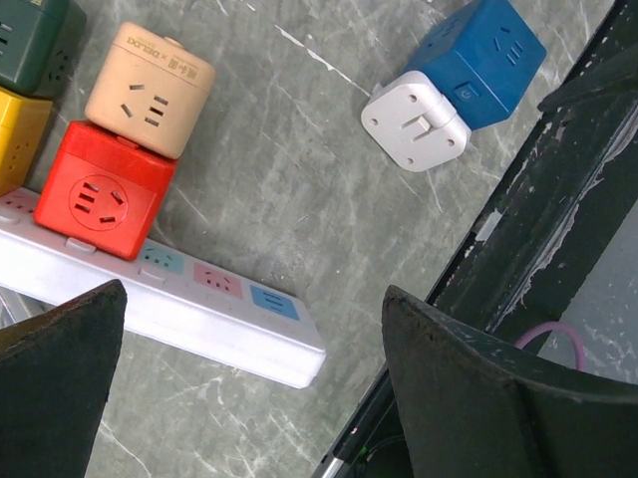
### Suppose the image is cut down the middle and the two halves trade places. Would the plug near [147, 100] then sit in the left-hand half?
no

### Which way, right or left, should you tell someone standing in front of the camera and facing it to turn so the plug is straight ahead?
right

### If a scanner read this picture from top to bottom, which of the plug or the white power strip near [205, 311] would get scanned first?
the plug

